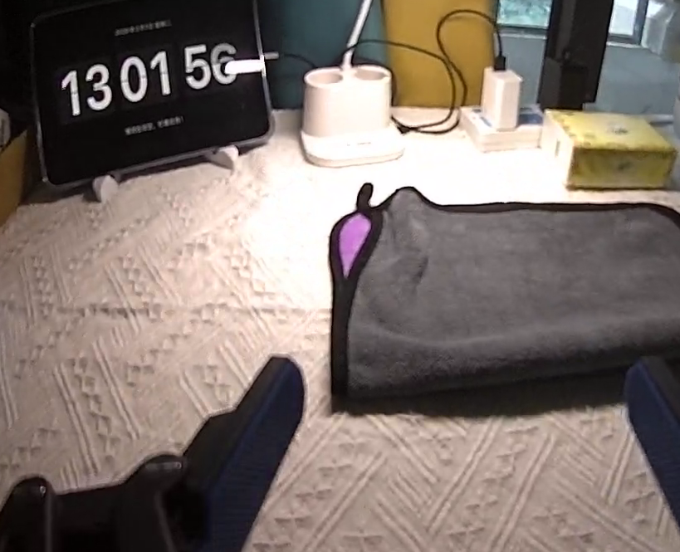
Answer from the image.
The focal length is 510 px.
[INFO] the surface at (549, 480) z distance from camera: 232 mm
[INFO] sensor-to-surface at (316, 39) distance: 514 mm
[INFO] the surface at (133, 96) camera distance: 464 mm
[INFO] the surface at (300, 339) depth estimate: 322 mm
